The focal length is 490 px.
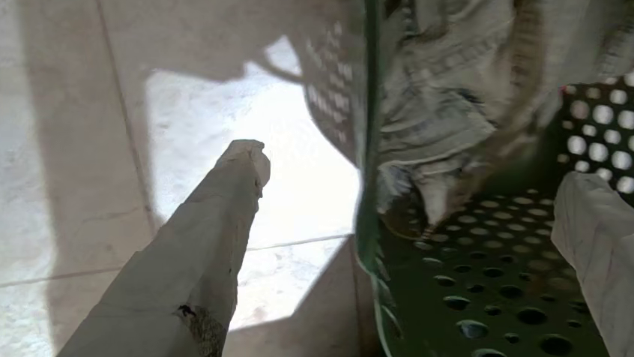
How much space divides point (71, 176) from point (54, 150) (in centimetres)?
3.1

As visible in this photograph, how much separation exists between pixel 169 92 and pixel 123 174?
0.101 metres

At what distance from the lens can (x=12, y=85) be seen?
500mm

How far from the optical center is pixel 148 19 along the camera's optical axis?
0.507 metres

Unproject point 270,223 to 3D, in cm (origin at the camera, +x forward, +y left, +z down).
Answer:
(58.6, 5.3, 5.4)

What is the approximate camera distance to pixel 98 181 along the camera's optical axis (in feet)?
1.771

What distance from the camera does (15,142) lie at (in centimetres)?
51.5

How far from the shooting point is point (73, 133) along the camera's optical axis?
0.523 metres

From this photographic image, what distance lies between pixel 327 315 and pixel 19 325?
1.139ft

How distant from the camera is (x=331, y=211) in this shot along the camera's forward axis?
596 mm

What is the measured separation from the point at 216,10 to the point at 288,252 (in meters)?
0.281

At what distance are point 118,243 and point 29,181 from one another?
0.105m

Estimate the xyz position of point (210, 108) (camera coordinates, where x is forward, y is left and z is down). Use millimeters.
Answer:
(541, 112, -74)

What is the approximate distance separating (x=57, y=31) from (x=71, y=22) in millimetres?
16

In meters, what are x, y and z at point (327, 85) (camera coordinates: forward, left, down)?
(0.554, -0.013, -0.104)

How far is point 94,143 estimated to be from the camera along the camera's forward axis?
53.0 centimetres

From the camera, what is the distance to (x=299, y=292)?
24.06 inches

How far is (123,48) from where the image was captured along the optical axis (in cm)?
51.0
